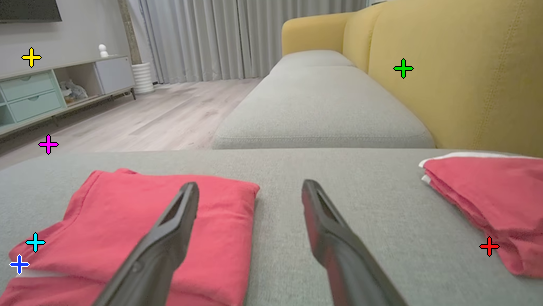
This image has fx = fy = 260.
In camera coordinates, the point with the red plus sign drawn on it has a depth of 24 centimetres.
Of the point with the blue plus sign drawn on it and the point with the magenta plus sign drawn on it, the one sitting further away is the point with the magenta plus sign drawn on it.
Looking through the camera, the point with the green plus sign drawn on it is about 92 centimetres away.
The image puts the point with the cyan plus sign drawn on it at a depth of 21 centimetres.
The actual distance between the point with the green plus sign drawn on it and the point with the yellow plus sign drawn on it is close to 284 centimetres.
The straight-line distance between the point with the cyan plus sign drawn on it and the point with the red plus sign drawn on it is 41 centimetres.
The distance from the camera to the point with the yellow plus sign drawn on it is 206 centimetres.
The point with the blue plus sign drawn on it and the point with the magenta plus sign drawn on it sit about 210 centimetres from each other.
